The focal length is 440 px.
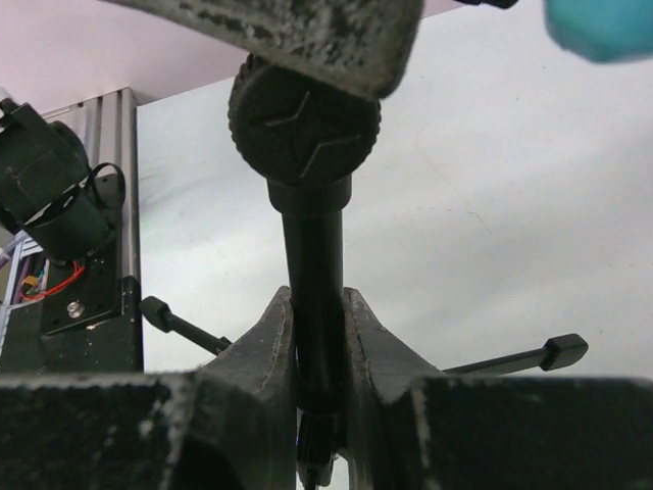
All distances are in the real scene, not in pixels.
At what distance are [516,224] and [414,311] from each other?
125mm

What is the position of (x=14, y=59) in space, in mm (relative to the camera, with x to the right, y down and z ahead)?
(-422, -251, 588)

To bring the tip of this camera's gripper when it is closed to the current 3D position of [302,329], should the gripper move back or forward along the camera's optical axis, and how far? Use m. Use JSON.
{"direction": "back", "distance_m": 0.042}

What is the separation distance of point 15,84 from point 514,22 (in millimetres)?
696

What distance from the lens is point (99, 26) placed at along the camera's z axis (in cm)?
58.4

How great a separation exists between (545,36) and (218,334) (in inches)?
21.30

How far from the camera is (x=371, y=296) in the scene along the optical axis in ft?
1.176

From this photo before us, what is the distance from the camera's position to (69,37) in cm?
58.4

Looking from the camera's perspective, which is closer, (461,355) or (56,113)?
(461,355)

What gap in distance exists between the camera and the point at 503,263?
0.358m

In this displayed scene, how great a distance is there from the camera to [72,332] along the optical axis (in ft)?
1.241

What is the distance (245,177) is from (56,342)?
9.35 inches

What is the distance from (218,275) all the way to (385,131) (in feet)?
0.792

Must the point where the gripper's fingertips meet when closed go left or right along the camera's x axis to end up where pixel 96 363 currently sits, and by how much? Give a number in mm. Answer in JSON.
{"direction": "left", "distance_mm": 186}

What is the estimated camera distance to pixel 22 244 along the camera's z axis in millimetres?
465

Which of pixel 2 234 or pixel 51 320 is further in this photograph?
pixel 2 234

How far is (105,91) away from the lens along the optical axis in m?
0.646

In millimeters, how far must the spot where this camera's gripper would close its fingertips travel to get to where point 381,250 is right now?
242

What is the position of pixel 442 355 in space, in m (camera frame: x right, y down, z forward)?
(0.084, 0.080, 0.318)

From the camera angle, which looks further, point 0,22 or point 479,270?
point 0,22

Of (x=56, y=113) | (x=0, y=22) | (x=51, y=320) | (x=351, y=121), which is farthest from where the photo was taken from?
(x=56, y=113)

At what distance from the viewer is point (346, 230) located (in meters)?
0.408

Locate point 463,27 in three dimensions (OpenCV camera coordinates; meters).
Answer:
(0.190, -0.301, 0.605)

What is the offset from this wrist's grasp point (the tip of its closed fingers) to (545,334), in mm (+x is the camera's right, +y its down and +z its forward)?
(160, 47, 167)

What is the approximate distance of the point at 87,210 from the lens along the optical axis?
0.401 meters

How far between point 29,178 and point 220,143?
0.736 ft

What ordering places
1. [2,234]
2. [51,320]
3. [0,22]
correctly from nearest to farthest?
[51,320], [2,234], [0,22]
